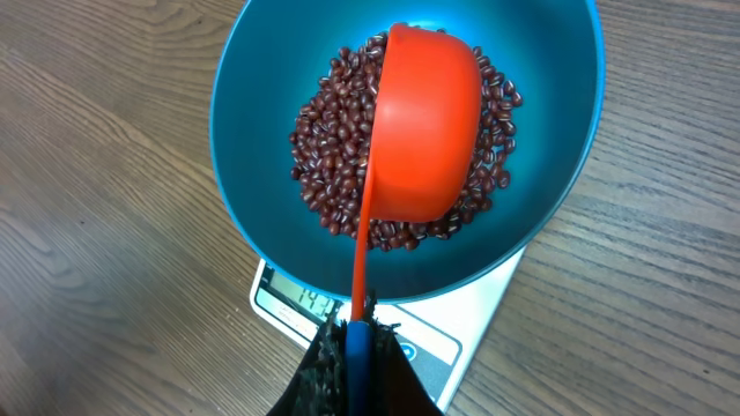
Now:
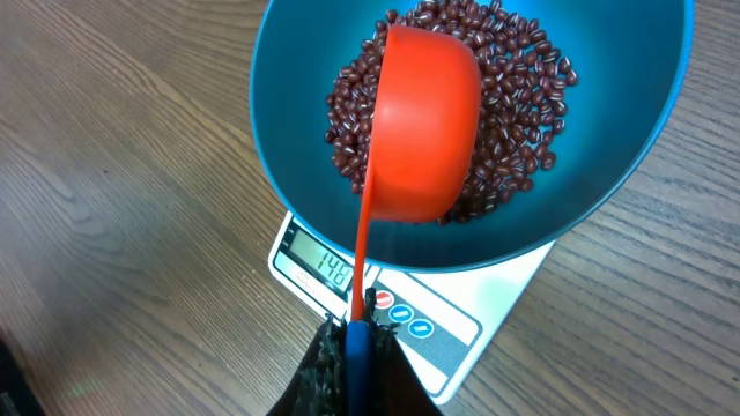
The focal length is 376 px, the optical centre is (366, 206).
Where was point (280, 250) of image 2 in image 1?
[260, 286]
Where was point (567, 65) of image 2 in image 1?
[511, 87]
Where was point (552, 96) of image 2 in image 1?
[500, 117]
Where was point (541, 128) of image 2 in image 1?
[494, 149]
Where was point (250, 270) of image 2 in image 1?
[233, 309]
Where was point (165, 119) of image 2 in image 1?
[138, 165]
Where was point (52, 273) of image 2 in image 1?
[33, 331]
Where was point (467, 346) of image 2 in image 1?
[450, 365]
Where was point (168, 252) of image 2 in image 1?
[150, 298]
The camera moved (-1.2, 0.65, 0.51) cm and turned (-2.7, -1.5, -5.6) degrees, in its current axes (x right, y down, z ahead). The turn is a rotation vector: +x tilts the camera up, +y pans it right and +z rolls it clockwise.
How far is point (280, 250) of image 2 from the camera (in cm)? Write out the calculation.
In image 1: (260, 286)
Lens distortion: small
With the camera's turn undone = (260, 286) rotated by (2.7, 1.5, 5.6) degrees = (265, 257)
Parallax in x = 265 - 280 = -15 px
Pixels from centre = 265 - 366 = -101 px
Depth = (focal length * move right - pixels from centre * move ahead) / parallax = (376 * (-1.2) - (-101) * 0.51) / (-15) = (-451.2 - (-51.51)) / (-15) = -399.69 / (-15) = 26.6 cm
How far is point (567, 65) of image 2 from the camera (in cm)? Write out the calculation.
In image 1: (511, 87)
Lens distortion: small
With the camera's turn undone = (511, 87) rotated by (2.7, 1.5, 5.6) degrees = (537, 82)
Parallax in x = 537 - 567 = -30 px
Pixels from centre = 537 - 366 = 171 px
Depth = (focal length * move right - pixels from centre * move ahead) / parallax = (376 * (-1.2) - 171 * 0.51) / (-30) = (-451.2 - 87.21) / (-30) = -538.41 / (-30) = 17.9 cm
